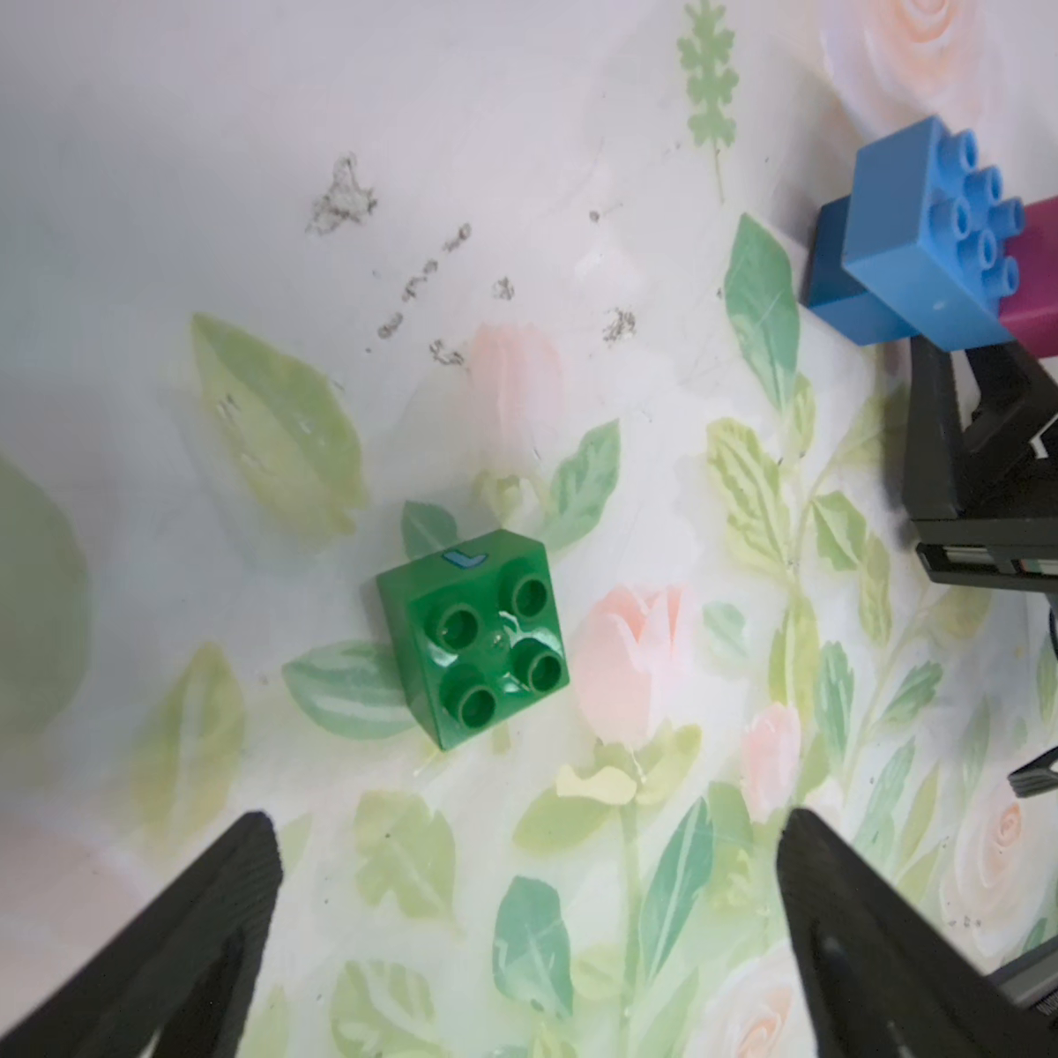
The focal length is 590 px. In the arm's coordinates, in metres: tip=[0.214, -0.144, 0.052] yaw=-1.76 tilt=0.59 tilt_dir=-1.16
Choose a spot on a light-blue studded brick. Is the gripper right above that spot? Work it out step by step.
Light-blue studded brick: at (924, 246)
Where the gripper would land: (464, 756)
Offset right in the picture ≈ 0.117 m
Offset up in the picture ≈ 0.103 m
Picture right, in the arm's axes = (cos(yaw), sin(yaw)) = (cos(-1.76), sin(-1.76)) = (-0.188, -0.982)
Picture up, in the arm's axes = (-sin(yaw), cos(yaw)) = (0.982, -0.188)
Move = offset right × picture right + offset up × picture up = 0.117 × (-0.188, -0.982) + 0.103 × (0.982, -0.188) = (0.079, -0.134) m
New position = tip + move = (0.214, -0.144) + (0.079, -0.134) = (0.293, -0.278) m
Length of the move = √(0.079² + (-0.134)²) = 0.156 m
Lined up (within 0.02 m)? 0.156 ≥ 0.02, so no
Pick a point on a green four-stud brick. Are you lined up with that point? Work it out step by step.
Green four-stud brick: at (473, 637)
Where the gripper would land: (464, 756)
Offset right in the picture ≈ 0.001 m
Offset up in the picture ≈ 0.025 m
Picture right, in the arm's axes = (cos(yaw), sin(yaw)) = (cos(-1.76), sin(-1.76)) = (-0.188, -0.982)
Picture up, in the arm's axes = (-sin(yaw), cos(yaw)) = (0.982, -0.188)
Move = offset right × picture right + offset up × picture up = 0.001 × (-0.188, -0.982) + 0.025 × (0.982, -0.188) = (0.024, -0.006) m
New position = tip + move = (0.214, -0.144) + (0.024, -0.006) = (0.238, -0.150) m
Length of the move = √(0.024² + (-0.006)²) = 0.025 m
Lined up (within 0.02 m)? 0.025 ≥ 0.02, so no
